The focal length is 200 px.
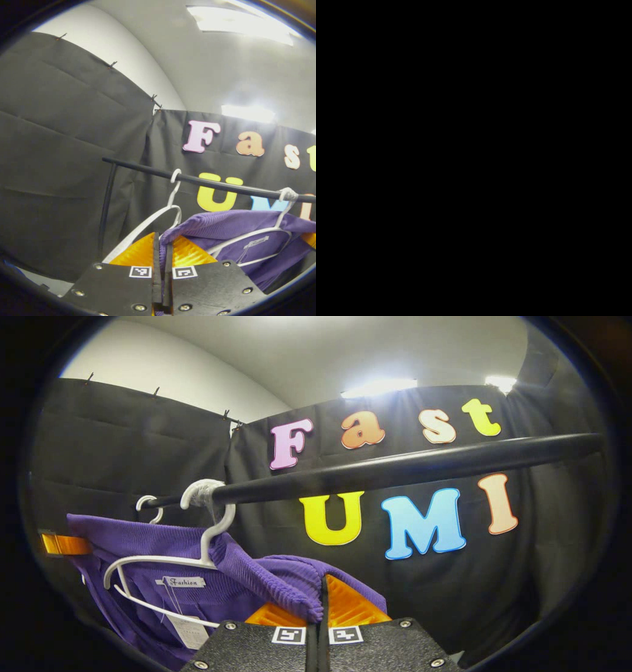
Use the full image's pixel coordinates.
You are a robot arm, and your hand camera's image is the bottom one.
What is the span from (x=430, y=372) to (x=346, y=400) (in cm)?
204.3

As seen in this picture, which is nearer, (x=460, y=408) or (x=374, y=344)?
(x=460, y=408)

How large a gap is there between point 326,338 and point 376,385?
3.624 feet

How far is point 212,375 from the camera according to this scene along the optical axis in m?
1.416

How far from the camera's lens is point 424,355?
4.996 ft

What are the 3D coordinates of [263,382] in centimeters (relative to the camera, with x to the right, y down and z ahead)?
(-69.3, -165.4, 211.3)

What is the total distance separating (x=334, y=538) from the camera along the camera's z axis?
2.876 feet

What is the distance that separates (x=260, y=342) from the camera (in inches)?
53.56

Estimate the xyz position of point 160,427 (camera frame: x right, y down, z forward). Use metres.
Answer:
(-0.921, -0.425, 0.805)

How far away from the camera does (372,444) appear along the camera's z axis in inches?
35.37

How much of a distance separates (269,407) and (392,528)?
2330 millimetres

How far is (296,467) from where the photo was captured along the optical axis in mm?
1020

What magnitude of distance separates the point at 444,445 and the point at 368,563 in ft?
2.295

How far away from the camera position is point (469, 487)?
65.1 centimetres

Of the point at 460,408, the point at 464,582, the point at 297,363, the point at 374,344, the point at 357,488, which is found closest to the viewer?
the point at 357,488

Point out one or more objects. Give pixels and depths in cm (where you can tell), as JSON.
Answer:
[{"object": "rail", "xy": [412, 467], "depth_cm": 10.5}, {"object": "garment", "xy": [182, 553]}]

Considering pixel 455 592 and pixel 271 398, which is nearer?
pixel 455 592

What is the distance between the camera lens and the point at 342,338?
1407 mm
